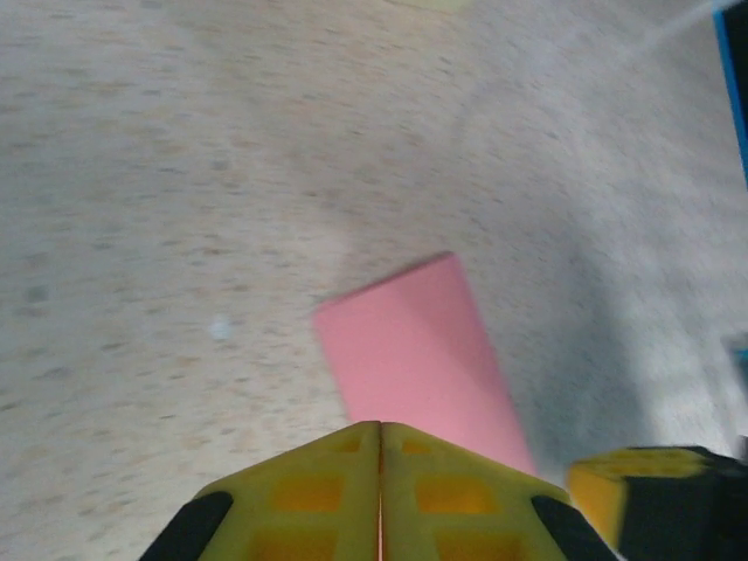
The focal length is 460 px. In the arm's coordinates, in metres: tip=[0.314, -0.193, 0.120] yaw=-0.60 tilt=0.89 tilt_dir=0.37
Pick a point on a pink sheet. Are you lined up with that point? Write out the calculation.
Pink sheet: pixel (406, 345)
Spot straight below the gripper: (223, 414)
Gap right in the image ≈ 0.092 m
Gap up in the image ≈ 0.032 m
Image right, in the arm's axes = (cos(yaw), sin(yaw)) = (cos(-0.60), sin(-0.60)) = (0.825, -0.565)
Image up, in the arm's axes = (-sin(yaw), cos(yaw)) = (0.565, 0.825)
Move = gap right × image right + gap up × image up = 0.092 × (0.825, -0.565) + 0.032 × (0.565, 0.825) = (0.094, -0.026) m
Target = tip + move = (0.314, -0.193) + (0.094, -0.026) = (0.408, -0.219) m
Distance to move = √(0.094² + (-0.026)²) = 0.098 m
Lined up (within 0.02 m)? 0.098 ≥ 0.02, so no
